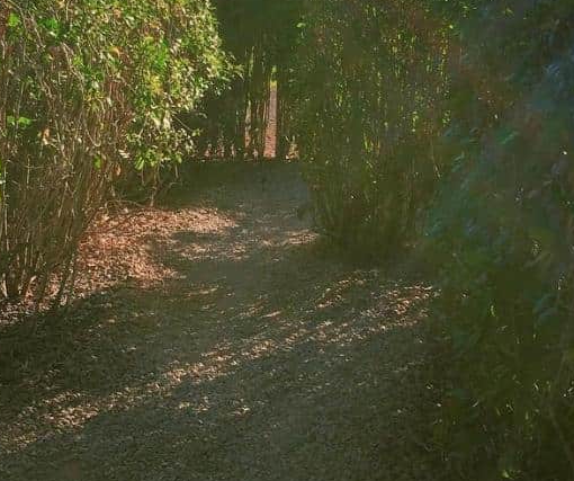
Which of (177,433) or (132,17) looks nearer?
(177,433)

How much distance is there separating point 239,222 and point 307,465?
4.36 meters

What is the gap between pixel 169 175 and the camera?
917 cm

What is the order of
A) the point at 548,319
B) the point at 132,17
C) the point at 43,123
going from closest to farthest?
the point at 548,319 < the point at 43,123 < the point at 132,17

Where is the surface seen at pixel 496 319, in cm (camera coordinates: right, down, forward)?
(63, 24, 280)

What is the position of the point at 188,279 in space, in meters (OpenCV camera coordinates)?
(-0.65, 0.26, 6.11)

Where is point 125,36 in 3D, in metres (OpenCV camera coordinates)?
(-0.94, -1.19, 5.36)

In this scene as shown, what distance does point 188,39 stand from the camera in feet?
24.2

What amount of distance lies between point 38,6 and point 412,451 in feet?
8.62

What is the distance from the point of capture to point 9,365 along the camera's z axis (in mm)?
4596

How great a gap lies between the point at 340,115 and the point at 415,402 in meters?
2.60

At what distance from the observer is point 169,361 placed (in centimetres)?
479

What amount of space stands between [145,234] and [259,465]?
3668 mm

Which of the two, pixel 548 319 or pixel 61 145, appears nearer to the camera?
pixel 548 319

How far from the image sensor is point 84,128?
4.86 meters

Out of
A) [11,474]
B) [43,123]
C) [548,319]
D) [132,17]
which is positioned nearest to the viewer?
[548,319]

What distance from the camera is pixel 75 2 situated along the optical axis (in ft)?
15.0

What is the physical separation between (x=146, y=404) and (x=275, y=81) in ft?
22.3

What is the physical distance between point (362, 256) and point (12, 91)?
8.93 ft

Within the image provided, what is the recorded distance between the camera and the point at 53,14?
4.36 meters

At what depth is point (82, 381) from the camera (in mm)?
4542

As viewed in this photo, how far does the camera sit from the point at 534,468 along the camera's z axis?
2829 millimetres

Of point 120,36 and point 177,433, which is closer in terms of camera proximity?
point 177,433
